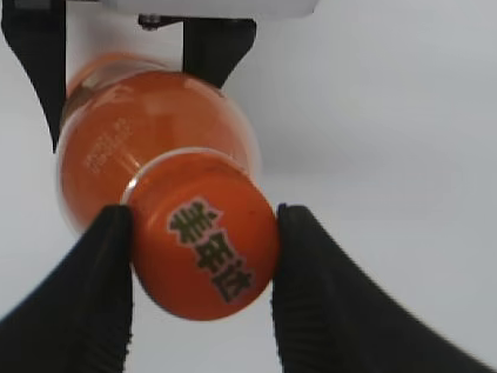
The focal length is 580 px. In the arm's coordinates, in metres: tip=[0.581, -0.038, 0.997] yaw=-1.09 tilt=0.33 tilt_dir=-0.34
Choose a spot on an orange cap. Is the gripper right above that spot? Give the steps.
Orange cap: pixel (205, 248)
Spot straight below the gripper: (206, 253)
Error right in the picture ≈ -0.003 m
Error up in the picture ≈ 0.005 m
Picture right, in the arm's axes = (cos(yaw), sin(yaw)) = (cos(-1.09), sin(-1.09)) = (0.462, -0.887)
Picture up, in the arm's axes = (-sin(yaw), cos(yaw)) = (0.887, 0.462)
Move = error right * picture right + error up * picture up = -0.003 * (0.462, -0.887) + 0.005 * (0.887, 0.462) = (0.003, 0.005) m
Goal = tip + move = (0.581, -0.038) + (0.003, 0.005) = (0.584, -0.033) m
Distance to move = sqrt(0.003^2 + 0.005^2) = 0.006 m
Lined up (within 0.02 m)? 0.006 < 0.02, so yes
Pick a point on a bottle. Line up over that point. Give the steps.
Bottle: pixel (155, 141)
Spot straight below the gripper: (206, 253)
Error right in the picture ≈ -0.005 m
Error up in the picture ≈ 0.018 m
Picture right, in the arm's axes = (cos(yaw), sin(yaw)) = (cos(-1.09), sin(-1.09)) = (0.462, -0.887)
Picture up, in the arm's axes = (-sin(yaw), cos(yaw)) = (0.887, 0.462)
Move = error right * picture right + error up * picture up = -0.005 * (0.462, -0.887) + 0.018 * (0.887, 0.462) = (0.014, 0.013) m
Goal = tip + move = (0.581, -0.038) + (0.014, 0.013) = (0.595, -0.025) m
Distance to move = sqrt(0.014^2 + 0.013^2) = 0.019 m
Lined up to begin with (within 0.02 m)? 0.019 < 0.02, so yes
